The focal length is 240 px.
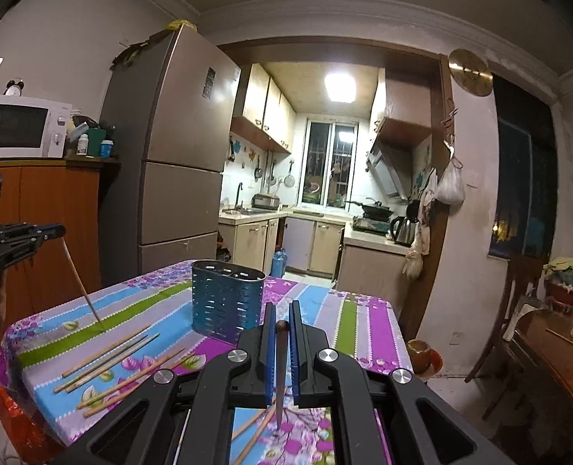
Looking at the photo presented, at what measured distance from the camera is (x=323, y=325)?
53.1 centimetres

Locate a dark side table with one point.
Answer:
(556,350)

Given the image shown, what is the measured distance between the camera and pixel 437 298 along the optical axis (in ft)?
3.913

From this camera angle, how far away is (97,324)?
0.359m

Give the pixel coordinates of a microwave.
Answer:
(23,127)

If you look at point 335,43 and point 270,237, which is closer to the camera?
point 335,43

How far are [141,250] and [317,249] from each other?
95.65 inches

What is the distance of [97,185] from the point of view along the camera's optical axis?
0.812 metres

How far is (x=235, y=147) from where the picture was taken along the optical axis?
262.8 cm

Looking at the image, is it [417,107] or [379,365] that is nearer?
[379,365]

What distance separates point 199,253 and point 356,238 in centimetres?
101.2

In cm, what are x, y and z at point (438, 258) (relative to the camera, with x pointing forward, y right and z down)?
(117.5, 86.9, 13.9)

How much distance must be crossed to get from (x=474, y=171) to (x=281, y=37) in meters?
1.488

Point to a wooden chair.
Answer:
(517, 292)

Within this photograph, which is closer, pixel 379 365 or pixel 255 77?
pixel 379 365

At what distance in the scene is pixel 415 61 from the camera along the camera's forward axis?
1.127m

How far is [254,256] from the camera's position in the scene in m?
2.228

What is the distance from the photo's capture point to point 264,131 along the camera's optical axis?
234.1 cm

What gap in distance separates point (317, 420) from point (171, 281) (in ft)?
1.917

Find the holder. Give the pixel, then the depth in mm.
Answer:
[227, 300], 409 mm

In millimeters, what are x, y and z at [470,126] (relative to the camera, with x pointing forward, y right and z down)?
(1033, 1107, -656)
